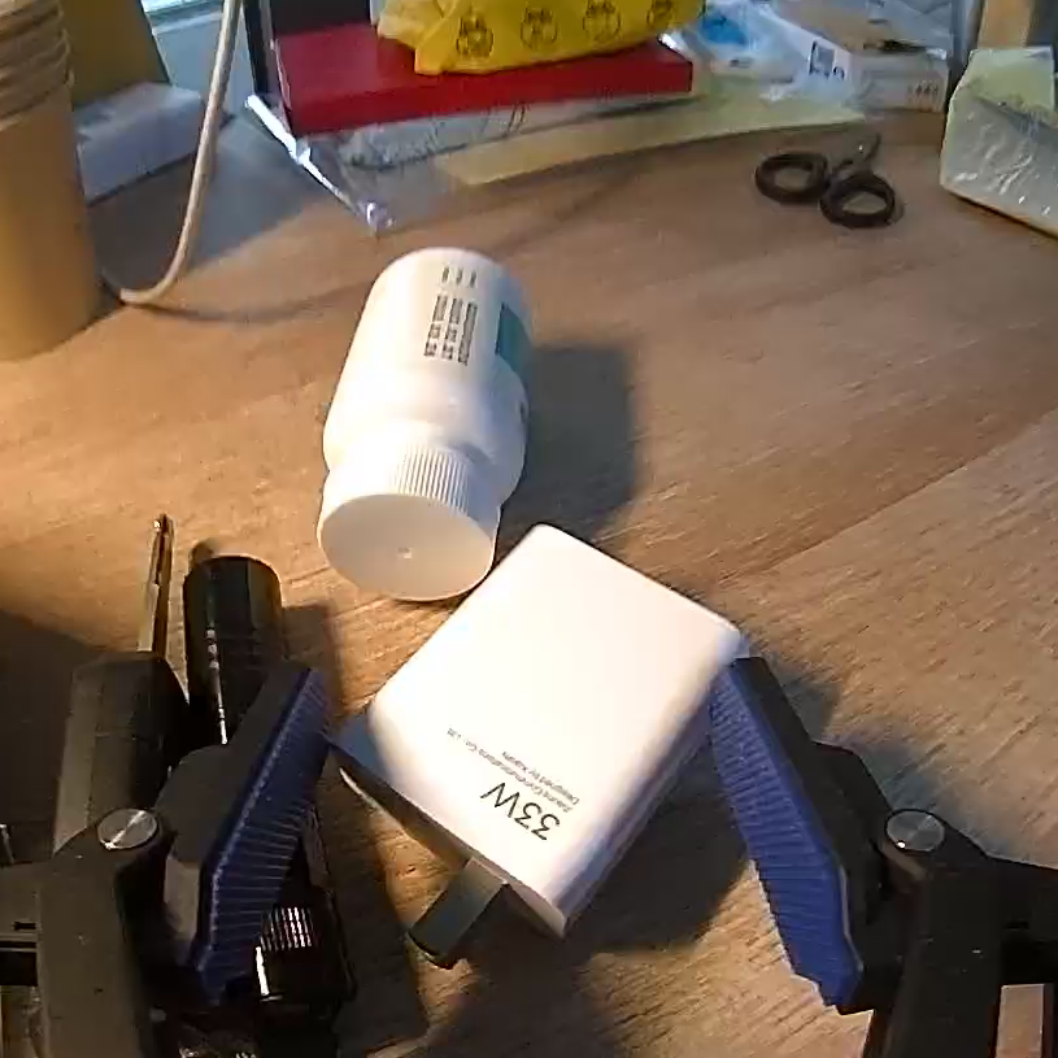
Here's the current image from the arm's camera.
In screen terms, is the white bottle up or down from the white charger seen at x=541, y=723?
Answer: Up
Is the white bottle less broad than 2 cm?
Answer: No
